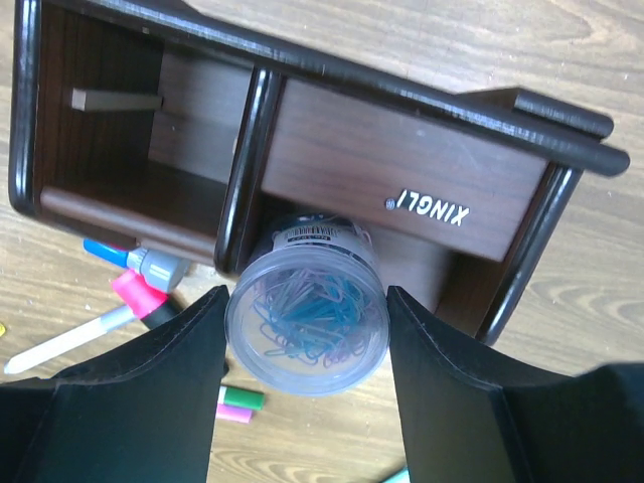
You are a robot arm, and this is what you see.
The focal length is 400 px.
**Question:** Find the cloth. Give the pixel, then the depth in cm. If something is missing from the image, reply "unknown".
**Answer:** unknown

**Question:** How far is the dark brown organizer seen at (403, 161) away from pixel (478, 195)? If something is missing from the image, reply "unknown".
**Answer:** approx. 2.9 centimetres

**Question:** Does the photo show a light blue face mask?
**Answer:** nope

